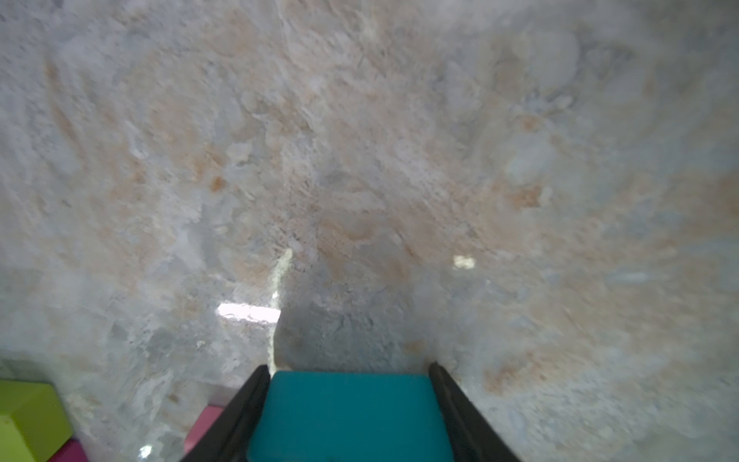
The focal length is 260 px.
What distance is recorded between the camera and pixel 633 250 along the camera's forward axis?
7.8 centimetres

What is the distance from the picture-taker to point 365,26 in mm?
67

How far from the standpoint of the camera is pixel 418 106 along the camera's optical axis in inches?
2.82

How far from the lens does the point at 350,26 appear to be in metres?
0.07

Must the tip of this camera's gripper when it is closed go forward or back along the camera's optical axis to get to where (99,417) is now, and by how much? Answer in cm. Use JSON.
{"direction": "forward", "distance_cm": 2.5}

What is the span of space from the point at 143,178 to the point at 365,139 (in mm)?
73

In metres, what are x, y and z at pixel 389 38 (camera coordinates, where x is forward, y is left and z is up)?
(0.067, -0.009, 0.047)

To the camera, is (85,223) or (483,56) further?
(85,223)

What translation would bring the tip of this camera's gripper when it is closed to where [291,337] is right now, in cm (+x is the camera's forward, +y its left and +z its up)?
(0.3, 2.4, 1.3)

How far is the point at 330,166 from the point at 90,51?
0.07 m

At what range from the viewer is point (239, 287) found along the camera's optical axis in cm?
9.3

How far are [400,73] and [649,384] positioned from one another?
13.0 cm

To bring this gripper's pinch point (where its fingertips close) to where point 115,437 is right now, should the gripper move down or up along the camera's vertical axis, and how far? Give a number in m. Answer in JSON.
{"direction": "down", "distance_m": 0.042}

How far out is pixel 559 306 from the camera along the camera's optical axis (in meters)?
0.09

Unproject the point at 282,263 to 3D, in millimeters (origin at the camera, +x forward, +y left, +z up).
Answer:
(89, 24, -11)

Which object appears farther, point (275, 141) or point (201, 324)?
point (201, 324)

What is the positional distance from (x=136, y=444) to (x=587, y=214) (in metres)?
0.20

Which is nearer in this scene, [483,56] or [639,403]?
[483,56]

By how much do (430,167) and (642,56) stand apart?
56 millimetres

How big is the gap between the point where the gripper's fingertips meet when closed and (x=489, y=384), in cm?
5.0

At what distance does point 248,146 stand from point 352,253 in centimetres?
4.5

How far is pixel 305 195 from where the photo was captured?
81 mm

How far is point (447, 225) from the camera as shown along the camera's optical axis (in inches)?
3.18

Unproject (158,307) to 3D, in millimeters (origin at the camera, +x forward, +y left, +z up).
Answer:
(99, 74, -27)

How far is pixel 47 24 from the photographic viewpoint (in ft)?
0.24
